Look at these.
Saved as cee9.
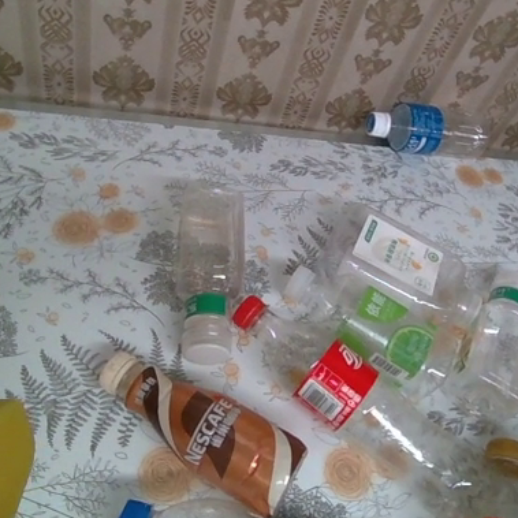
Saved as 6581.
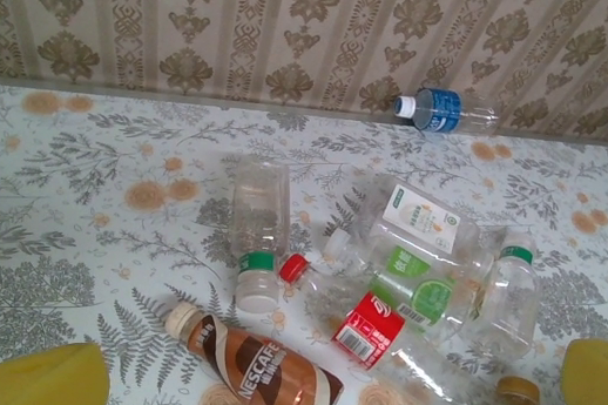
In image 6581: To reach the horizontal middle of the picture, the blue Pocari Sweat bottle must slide left.
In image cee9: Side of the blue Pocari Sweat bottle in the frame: right.
